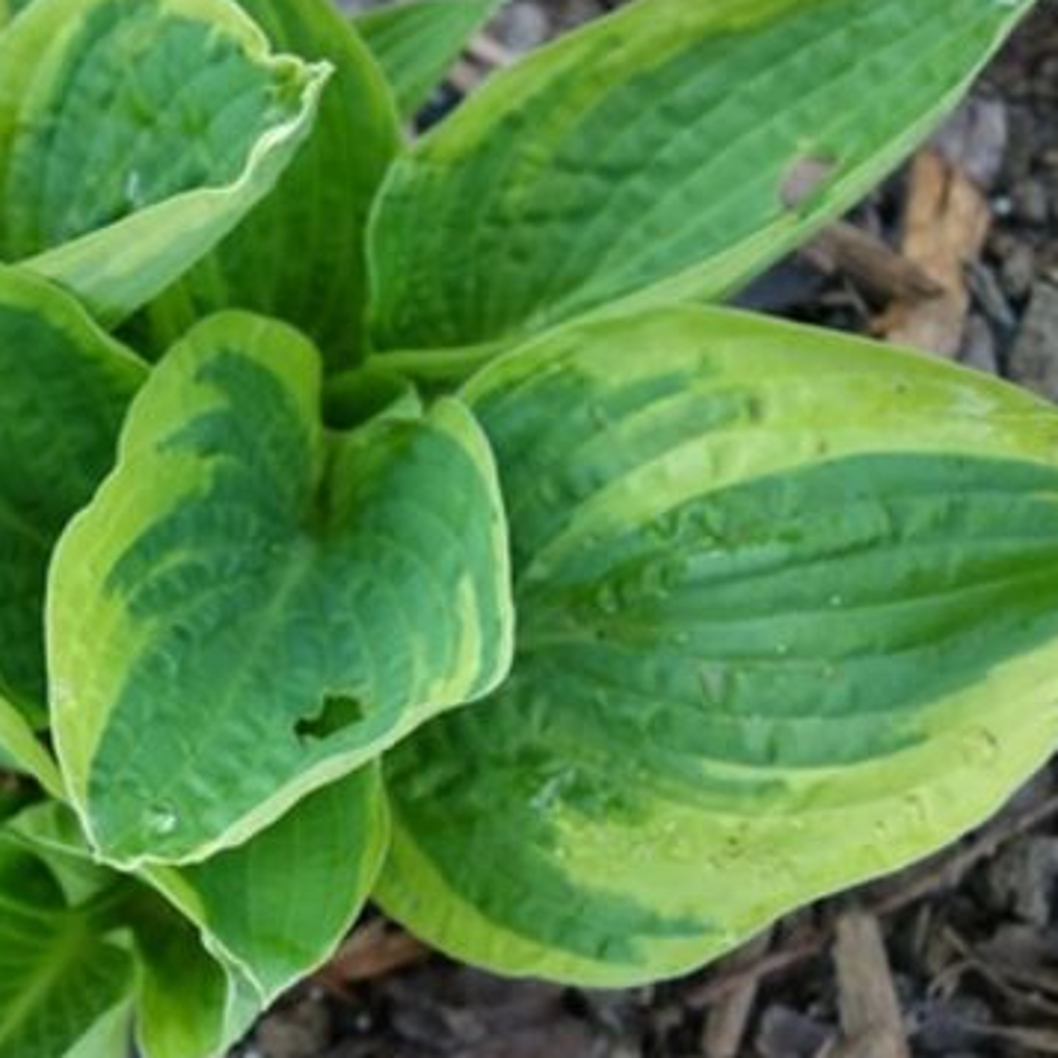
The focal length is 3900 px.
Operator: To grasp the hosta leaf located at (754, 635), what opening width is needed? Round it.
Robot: Maybe 4 inches.
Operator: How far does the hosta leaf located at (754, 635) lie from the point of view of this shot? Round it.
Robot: Around 27 inches.
